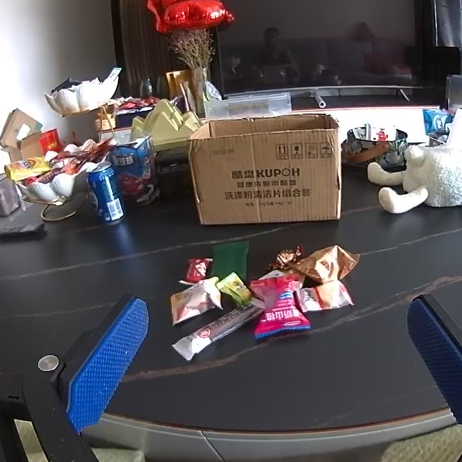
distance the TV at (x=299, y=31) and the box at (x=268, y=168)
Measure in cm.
Looks like 150.9 centimeters.
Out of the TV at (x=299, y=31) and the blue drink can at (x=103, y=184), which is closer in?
The blue drink can, I think.
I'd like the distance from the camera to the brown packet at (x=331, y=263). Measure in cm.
Maybe 37.5 centimeters.
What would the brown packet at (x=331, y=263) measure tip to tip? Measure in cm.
Around 7.4 centimeters long.
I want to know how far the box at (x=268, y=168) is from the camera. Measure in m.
Estimated at 0.475 meters.
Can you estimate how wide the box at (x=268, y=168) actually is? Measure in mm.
Close to 230 millimeters.
